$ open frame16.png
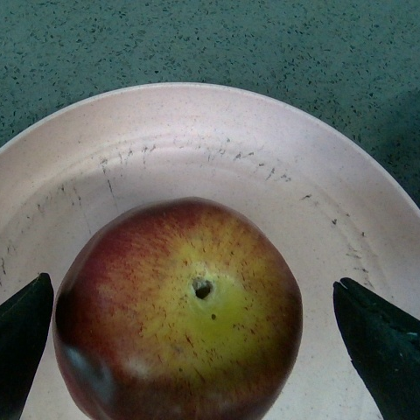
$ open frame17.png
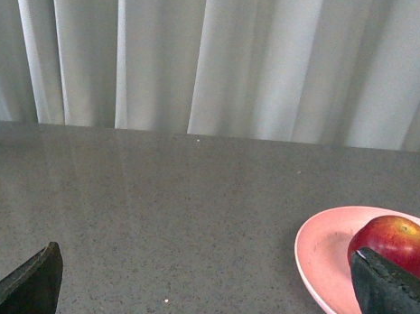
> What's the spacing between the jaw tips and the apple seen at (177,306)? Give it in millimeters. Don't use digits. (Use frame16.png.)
Seventeen millimetres
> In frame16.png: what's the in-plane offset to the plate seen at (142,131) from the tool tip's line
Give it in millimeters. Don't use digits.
Left by seventeen millimetres, then up by nineteen millimetres
